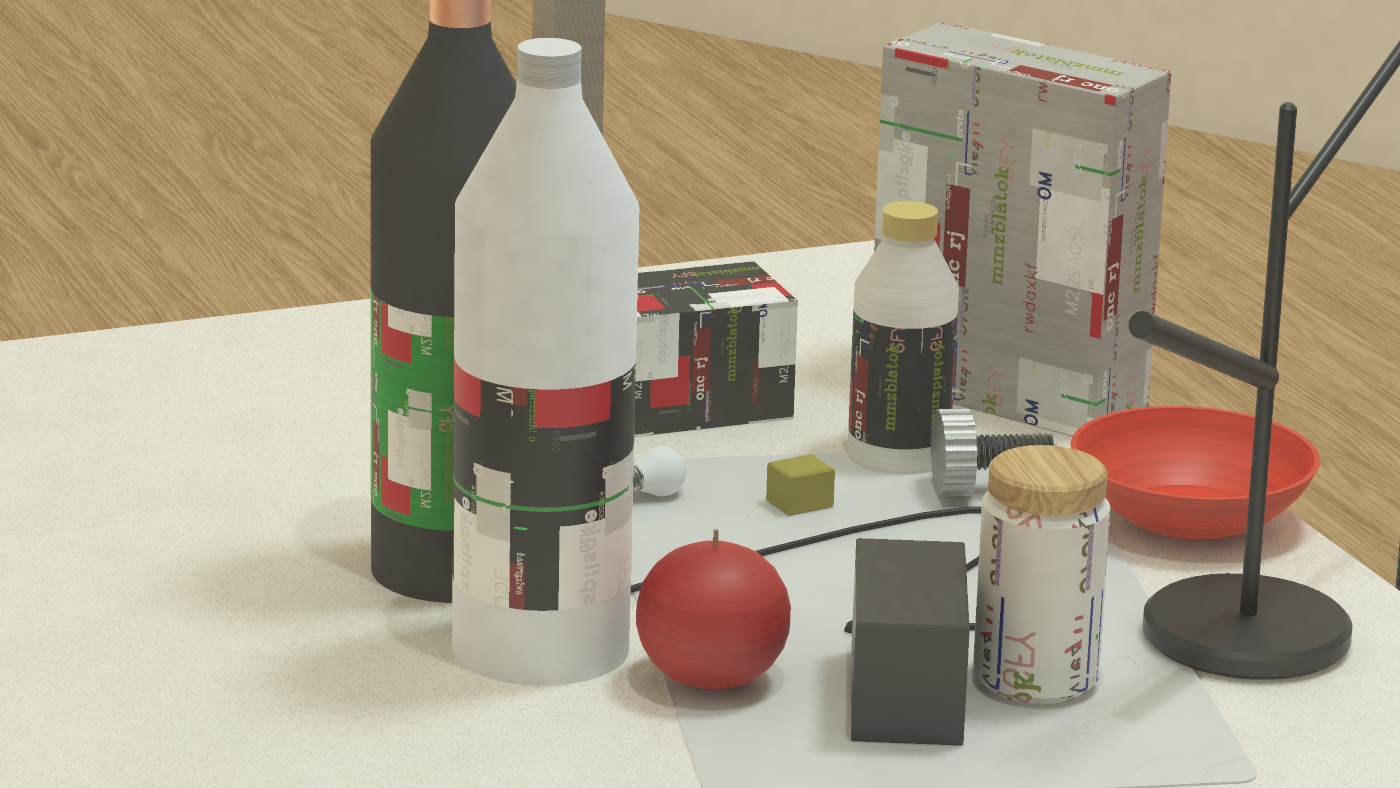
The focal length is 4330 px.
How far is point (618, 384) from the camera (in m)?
2.08
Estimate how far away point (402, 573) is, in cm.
220.4
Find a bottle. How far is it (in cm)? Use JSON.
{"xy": [544, 389], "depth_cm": 205.6}
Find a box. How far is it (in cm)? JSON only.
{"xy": [713, 348], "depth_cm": 241.6}
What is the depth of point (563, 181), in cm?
203.2
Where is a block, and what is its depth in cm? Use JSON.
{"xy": [800, 484], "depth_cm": 231.2}
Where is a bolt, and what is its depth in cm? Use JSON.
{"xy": [968, 450], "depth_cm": 231.9}
